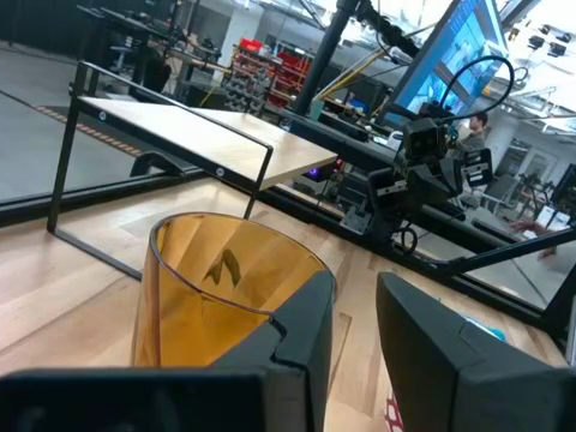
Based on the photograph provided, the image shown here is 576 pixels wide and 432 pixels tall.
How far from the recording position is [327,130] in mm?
1184

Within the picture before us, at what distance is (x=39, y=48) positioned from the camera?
14.718 feet

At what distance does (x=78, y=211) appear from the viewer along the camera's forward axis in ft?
1.722

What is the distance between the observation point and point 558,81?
4.038 metres

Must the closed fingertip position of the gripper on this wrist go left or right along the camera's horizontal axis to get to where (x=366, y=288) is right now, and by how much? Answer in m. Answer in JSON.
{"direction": "right", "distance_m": 0.114}

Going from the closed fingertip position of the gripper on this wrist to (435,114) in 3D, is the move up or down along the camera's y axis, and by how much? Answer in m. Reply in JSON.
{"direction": "up", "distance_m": 0.179}

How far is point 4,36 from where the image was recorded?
429.6 cm

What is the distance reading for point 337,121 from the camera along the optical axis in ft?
4.193

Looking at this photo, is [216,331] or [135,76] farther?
[135,76]

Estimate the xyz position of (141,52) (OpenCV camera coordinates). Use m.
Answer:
(-1.460, -1.637, 4.009)

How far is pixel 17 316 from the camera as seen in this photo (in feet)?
1.106

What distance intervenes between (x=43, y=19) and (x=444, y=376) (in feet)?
18.108

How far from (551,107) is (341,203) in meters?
4.508

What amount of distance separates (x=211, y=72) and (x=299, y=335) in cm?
451.3

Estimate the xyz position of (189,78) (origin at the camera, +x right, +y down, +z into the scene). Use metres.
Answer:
(-1.041, -1.457, 4.222)

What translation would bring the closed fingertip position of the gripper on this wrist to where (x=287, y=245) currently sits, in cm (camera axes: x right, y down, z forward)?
(-1.9, -0.4, 10.1)

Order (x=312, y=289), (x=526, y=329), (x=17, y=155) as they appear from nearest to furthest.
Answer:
(x=312, y=289) → (x=526, y=329) → (x=17, y=155)

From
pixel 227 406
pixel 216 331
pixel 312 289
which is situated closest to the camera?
pixel 227 406

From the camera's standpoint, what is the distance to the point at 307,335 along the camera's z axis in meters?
0.068

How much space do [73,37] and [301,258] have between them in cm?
541.5

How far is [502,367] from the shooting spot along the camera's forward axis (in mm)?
55

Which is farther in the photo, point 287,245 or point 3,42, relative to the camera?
point 3,42

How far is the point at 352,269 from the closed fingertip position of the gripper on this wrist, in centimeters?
59.6

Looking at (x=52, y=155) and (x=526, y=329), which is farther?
(x=52, y=155)

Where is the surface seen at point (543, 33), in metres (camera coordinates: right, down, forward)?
(2.729, -1.965, 3.932)

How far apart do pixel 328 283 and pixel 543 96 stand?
16.711ft

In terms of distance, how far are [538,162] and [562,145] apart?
28.1 centimetres
